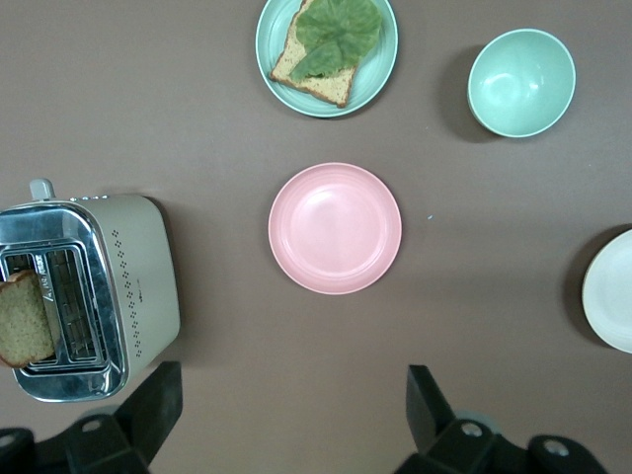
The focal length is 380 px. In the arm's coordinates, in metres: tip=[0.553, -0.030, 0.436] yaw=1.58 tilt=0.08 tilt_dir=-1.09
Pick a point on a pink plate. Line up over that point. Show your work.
Pink plate: at (334, 226)
Going straight down, the gripper lands at: (333, 245)
Error right in the image ≈ 0.001 m
Error up in the image ≈ 0.030 m
Image right, in the arm's axes = (cos(yaw), sin(yaw)) = (cos(1.58), sin(1.58)) = (-0.009, 1.000)
Image up, in the arm's axes = (-sin(yaw), cos(yaw)) = (-1.000, -0.009)
Move = error right × image right + error up × image up = 0.001 × (-0.009, 1.000) + 0.030 × (-1.000, -0.009) = (-0.030, 0.001) m
Target = tip + move = (0.553, -0.030) + (-0.030, 0.001) = (0.523, -0.029) m
Length of the move = √((-0.030)² + 0.001²) = 0.030 m
Lined up before the move (within 0.02 m)? 0.030 ≥ 0.02, so no
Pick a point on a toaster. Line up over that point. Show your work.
Toaster: at (97, 252)
Going straight down, the gripper lands at: (333, 245)
Error right in the image ≈ -0.270 m
Error up in the image ≈ 0.017 m
Image right, in the arm's axes = (cos(yaw), sin(yaw)) = (cos(1.58), sin(1.58)) = (-0.009, 1.000)
Image up, in the arm's axes = (-sin(yaw), cos(yaw)) = (-1.000, -0.009)
Move = error right × image right + error up × image up = -0.270 × (-0.009, 1.000) + 0.017 × (-1.000, -0.009) = (-0.015, -0.270) m
Target = tip + move = (0.553, -0.030) + (-0.015, -0.270) = (0.538, -0.300) m
Length of the move = √((-0.015)² + (-0.270)²) = 0.270 m
Lined up before the move (within 0.02 m)? 0.270 ≥ 0.02, so no
